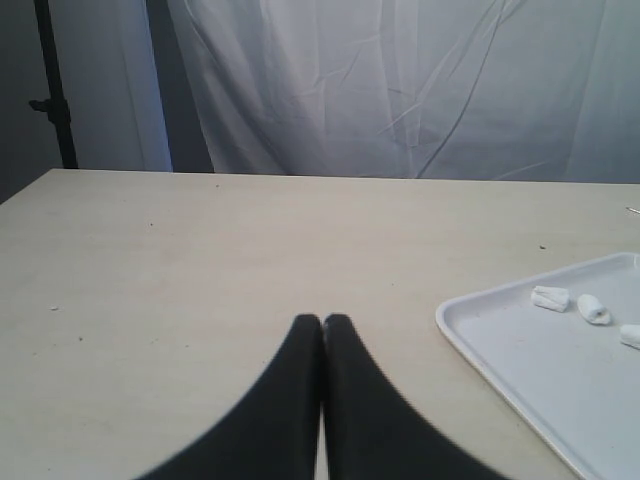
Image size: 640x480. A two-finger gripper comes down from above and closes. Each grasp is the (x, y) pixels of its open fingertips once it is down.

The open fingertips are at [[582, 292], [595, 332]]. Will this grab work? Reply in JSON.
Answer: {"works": true}

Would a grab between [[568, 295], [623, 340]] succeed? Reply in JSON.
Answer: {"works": false, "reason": "blocked"}

